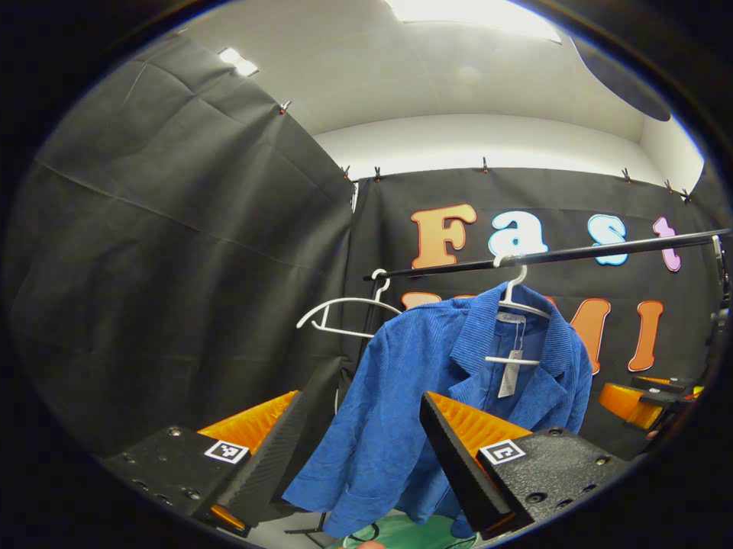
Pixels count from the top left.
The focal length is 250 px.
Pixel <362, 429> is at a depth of 306 millimeters.
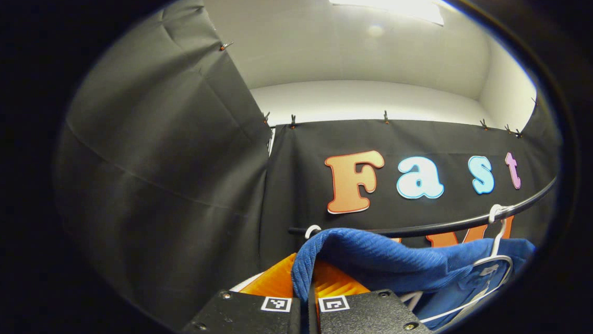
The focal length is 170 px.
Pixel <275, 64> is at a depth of 1653 millimeters.
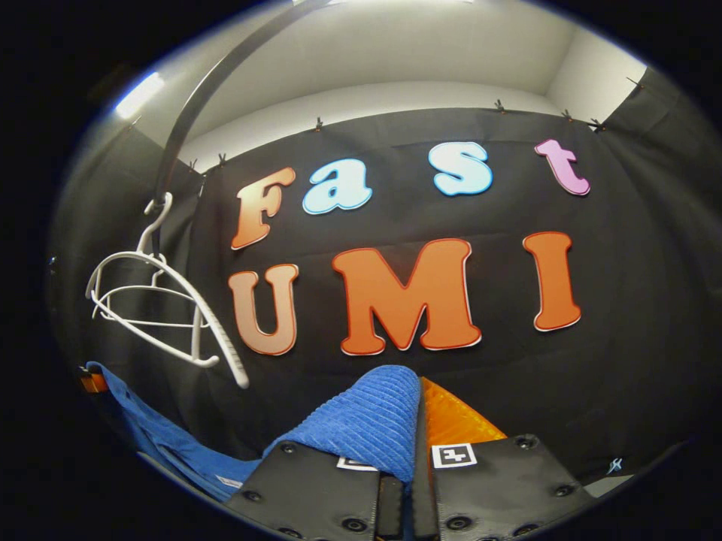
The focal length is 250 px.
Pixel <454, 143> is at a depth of 627 millimeters.
